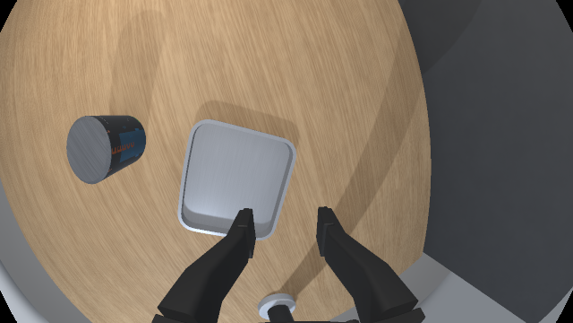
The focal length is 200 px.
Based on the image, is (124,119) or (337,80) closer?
(124,119)

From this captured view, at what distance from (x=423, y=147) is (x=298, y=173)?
1.156 feet

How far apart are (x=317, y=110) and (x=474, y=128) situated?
1.265ft

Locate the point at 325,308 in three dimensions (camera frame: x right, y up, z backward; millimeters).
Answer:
(111, -419, -442)

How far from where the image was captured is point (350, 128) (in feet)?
1.103

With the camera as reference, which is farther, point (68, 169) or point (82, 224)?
point (82, 224)

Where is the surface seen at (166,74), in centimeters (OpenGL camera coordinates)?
(-17.6, 12.8, -22.8)

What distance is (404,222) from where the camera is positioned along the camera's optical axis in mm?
454

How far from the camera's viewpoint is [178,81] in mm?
237

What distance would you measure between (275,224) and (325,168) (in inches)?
5.09

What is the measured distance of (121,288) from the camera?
0.258 m

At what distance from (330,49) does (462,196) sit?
1.657 ft

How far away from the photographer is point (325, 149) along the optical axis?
329 millimetres

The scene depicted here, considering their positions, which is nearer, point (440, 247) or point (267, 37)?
point (267, 37)

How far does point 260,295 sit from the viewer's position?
0.361 metres

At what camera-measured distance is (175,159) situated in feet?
0.851

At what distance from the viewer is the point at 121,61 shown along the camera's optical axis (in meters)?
0.197
